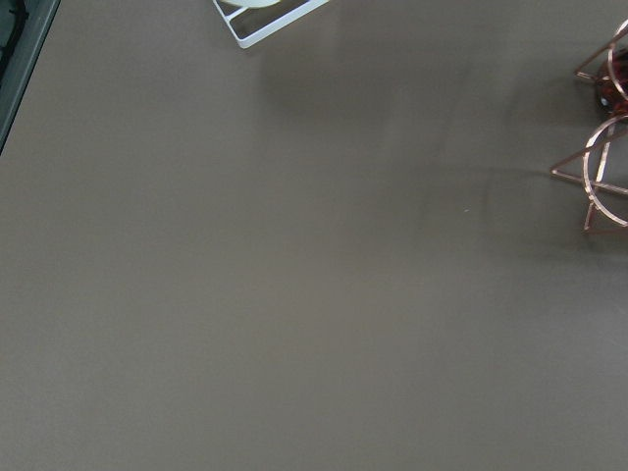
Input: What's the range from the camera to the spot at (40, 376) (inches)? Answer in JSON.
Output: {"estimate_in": 15.6}
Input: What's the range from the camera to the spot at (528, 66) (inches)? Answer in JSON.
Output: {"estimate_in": 15.8}
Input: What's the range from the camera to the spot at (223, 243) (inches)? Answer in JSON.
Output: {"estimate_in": 15.7}
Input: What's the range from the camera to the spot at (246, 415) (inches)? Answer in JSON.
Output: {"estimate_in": 15.3}
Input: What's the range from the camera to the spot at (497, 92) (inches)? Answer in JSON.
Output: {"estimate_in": 15.8}
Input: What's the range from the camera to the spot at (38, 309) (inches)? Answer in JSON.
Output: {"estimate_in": 15.7}
